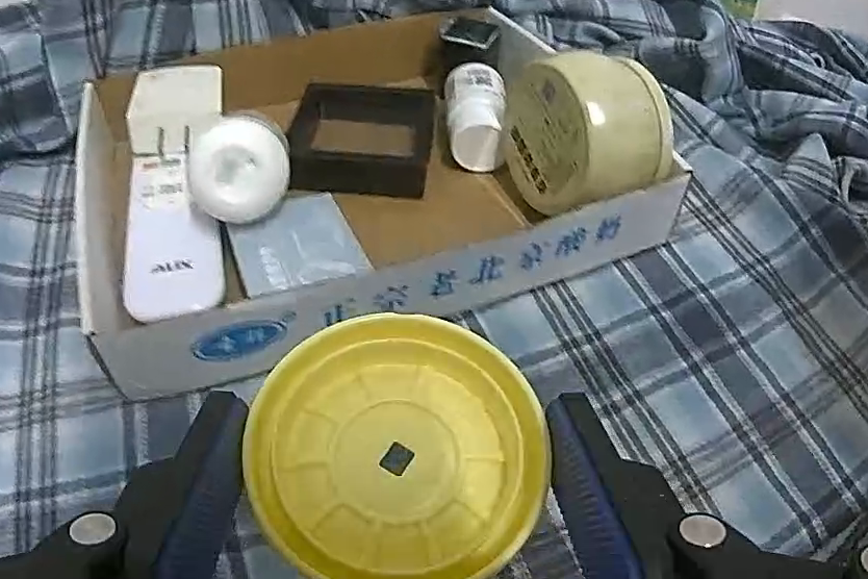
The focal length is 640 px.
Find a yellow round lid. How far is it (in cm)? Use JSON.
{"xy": [396, 458], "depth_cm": 11.7}
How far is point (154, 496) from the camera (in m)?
0.09
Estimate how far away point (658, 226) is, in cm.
25.9
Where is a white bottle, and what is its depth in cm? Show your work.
Location: (239, 169)
Endpoints: (239, 114), (239, 225)
Apparent size = 225 − 114 = 111 px
Physical size ≈ 4.1 cm
Distance from the camera = focal length × physical size / apparent size = 640 × 4.1 / 111 = 23.6 cm
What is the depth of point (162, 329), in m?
0.19
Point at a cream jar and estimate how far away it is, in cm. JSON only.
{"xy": [591, 135], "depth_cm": 23.3}
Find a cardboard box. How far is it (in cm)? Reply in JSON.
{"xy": [399, 281], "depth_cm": 21.4}
